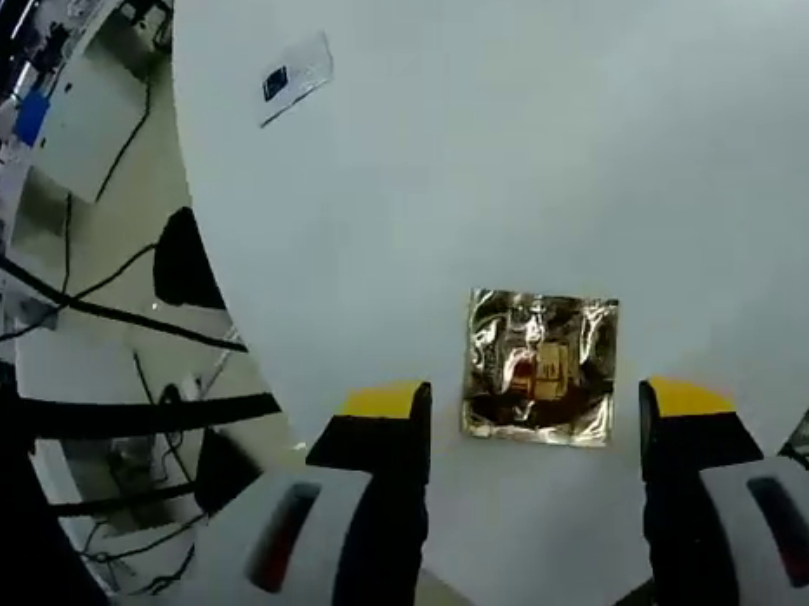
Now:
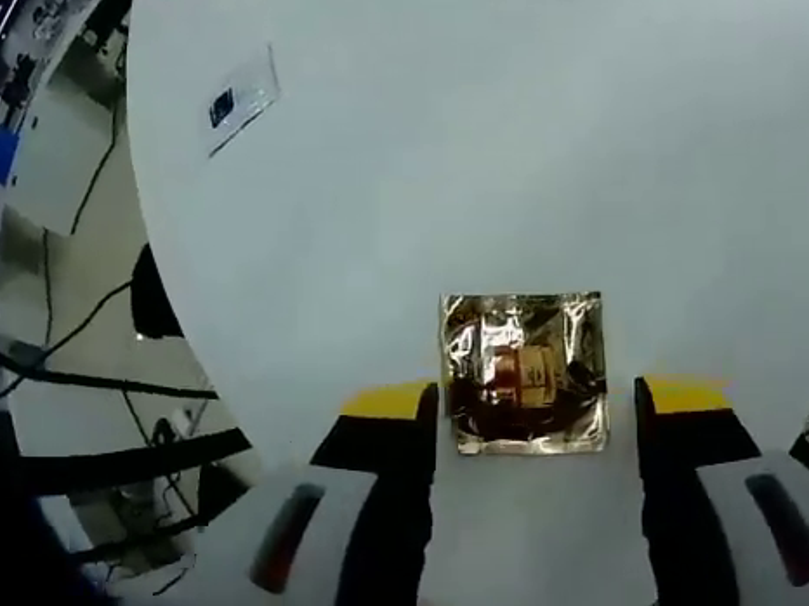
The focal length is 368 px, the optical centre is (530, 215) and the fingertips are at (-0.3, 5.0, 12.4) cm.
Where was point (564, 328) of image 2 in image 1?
[581, 330]
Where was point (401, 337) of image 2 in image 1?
[426, 324]
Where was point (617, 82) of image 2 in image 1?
[647, 90]
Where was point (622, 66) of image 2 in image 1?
[653, 75]
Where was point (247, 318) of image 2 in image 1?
[284, 289]
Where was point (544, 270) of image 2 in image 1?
[568, 272]
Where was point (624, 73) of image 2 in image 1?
[654, 82]
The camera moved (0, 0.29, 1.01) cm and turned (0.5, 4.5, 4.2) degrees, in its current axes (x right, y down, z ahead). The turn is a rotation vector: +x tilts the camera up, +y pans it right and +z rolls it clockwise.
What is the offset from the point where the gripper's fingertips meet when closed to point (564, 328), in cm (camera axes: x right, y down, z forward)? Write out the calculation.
Same point in image 1: (581, 330)
Lens distortion: small
Corrected for the turn = (581, 330) rotated by (-0.5, -4.5, -4.2) degrees = (560, 330)
Parallax in x = 560 - 564 = -4 px, too small to triangulate
Depth by eye ~ 13.3 cm
Right of the camera ~ 1.3 cm
Down from the camera ~ 4.3 cm
Offset = (right, down, depth) - fingertips = (1.3, 4.3, 13.3) - (-0.3, 5.0, 12.4) = (1.6, -0.7, 0.9) cm
Between the fingers? maybe
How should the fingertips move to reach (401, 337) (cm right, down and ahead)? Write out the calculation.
Same point in image 1: (426, 324)
Lens distortion: small
Corrected for the turn = (426, 324) rotated by (-0.5, -4.5, -4.2) degrees = (402, 339)
Parallax in y = 339 - 337 = 2 px, too small to triangulate
Depth by eye ~ 13.1 cm
Right of the camera ~ -5.0 cm
Down from the camera ~ 4.7 cm
Offset = (right, down, depth) - fingertips = (-5.0, 4.7, 13.1) - (-0.3, 5.0, 12.4) = (-4.7, -0.3, 0.7) cm
Between the fingers? maybe
